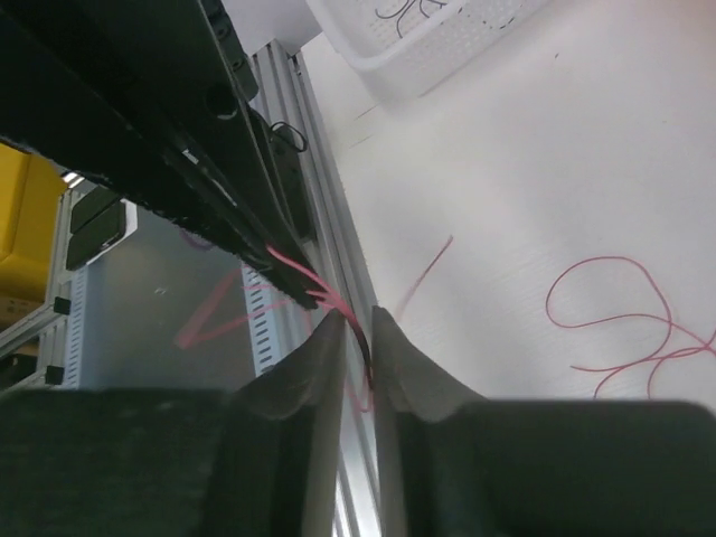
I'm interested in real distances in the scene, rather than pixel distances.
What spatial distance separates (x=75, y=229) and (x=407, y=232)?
669 millimetres

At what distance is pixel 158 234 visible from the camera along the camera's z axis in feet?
2.27

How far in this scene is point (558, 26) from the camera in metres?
0.47

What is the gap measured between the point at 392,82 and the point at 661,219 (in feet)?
0.96

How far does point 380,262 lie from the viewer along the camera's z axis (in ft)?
1.55

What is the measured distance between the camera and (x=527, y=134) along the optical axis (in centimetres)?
44.1

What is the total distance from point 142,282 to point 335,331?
2.093 feet

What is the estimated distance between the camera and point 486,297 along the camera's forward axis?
1.328 ft

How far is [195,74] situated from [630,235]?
37.6 cm

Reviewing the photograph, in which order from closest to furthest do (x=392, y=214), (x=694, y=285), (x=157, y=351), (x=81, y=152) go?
(x=81, y=152) → (x=694, y=285) → (x=392, y=214) → (x=157, y=351)

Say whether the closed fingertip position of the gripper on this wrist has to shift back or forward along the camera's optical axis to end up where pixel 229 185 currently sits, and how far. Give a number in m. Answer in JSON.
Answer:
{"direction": "back", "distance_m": 0.038}

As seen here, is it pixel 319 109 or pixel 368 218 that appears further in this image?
pixel 319 109

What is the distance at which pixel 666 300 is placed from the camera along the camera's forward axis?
1.099 ft

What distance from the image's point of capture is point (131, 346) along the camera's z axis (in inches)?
24.69

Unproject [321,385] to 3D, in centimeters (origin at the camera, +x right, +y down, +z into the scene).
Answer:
(-0.8, 2.2, 8.3)

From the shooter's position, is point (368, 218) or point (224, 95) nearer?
point (224, 95)

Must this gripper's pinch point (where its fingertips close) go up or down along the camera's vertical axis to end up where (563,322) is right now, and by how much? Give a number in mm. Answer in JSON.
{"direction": "down", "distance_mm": 27}

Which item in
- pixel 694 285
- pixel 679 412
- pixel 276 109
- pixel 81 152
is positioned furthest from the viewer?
pixel 276 109

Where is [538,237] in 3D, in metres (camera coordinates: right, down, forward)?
(0.162, -0.030, 0.399)

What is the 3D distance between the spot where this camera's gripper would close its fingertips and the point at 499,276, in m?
0.29

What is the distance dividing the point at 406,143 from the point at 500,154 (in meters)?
0.11

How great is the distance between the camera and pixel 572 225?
1.276 feet

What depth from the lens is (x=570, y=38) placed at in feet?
1.50

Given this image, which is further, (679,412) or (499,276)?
(499,276)

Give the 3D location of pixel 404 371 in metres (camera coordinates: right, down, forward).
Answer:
(0.009, 0.021, 0.091)

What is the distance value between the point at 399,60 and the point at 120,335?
1.797 ft

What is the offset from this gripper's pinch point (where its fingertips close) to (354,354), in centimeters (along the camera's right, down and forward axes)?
(-0.7, 6.9, 30.0)
